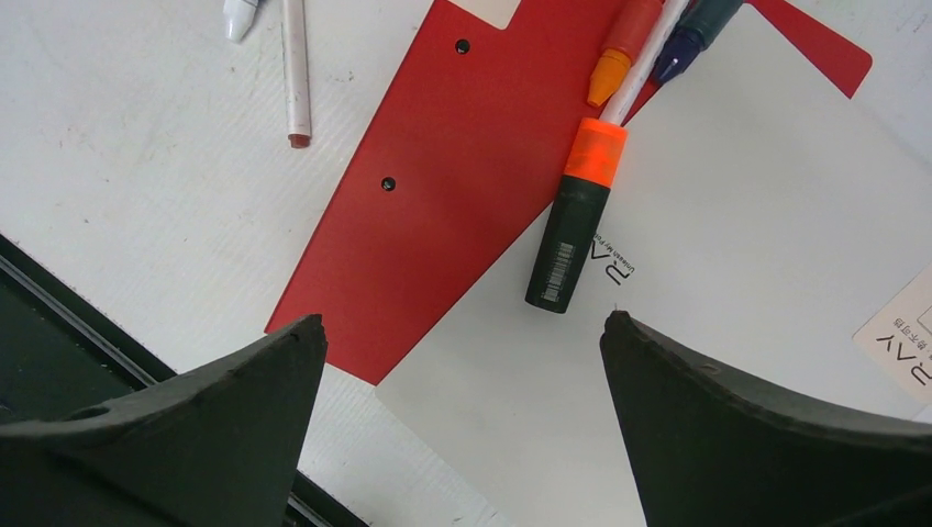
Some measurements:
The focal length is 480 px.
Estimate how far from the lens the orange highlighter at (597, 148) is. I need it in millimeters. Digits only.
251
Estimate how far from the lens the blue cap is. I need it in millimeters. Digits only.
248
Give me the width of the orange highlighter at (597, 148), please. I need it in millimeters. Digits only.
26
